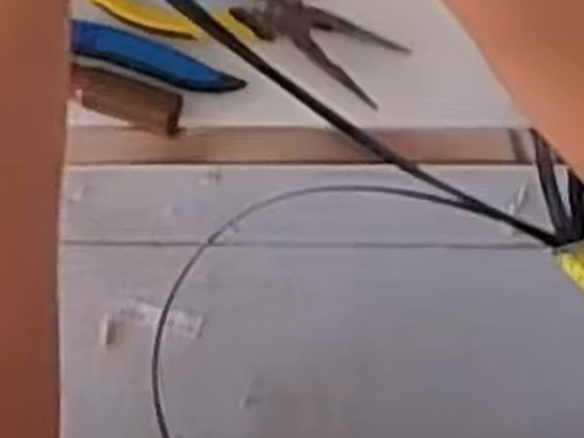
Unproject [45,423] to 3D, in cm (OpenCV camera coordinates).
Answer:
(-7.4, 6.2, 35.3)

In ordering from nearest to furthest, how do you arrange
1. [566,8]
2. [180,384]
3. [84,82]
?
1. [566,8]
2. [84,82]
3. [180,384]

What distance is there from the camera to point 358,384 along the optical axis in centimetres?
78.1

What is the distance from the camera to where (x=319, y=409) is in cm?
77.9

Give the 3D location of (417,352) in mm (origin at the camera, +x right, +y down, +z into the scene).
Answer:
(86, 91, 782)

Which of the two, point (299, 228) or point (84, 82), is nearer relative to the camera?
point (84, 82)

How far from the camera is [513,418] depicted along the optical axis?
2.535ft

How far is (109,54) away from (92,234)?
23.6 centimetres

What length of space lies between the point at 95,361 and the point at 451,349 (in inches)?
9.42

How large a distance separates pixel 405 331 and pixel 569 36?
0.55 metres

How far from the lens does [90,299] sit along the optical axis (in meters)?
0.78

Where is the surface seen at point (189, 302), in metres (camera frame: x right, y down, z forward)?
(-0.068, 0.056, 0.770)

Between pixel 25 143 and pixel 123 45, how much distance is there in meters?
0.28

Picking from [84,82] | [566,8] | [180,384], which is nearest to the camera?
[566,8]

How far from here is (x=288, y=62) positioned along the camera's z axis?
0.57 metres

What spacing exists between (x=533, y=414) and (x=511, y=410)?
15 millimetres

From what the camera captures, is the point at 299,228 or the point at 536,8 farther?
the point at 299,228

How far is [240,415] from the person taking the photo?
2.541 feet

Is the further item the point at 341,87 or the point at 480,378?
the point at 480,378

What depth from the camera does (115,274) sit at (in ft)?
2.56

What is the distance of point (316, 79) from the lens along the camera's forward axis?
0.57 metres

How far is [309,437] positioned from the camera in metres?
0.78

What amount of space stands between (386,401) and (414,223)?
12.3 cm
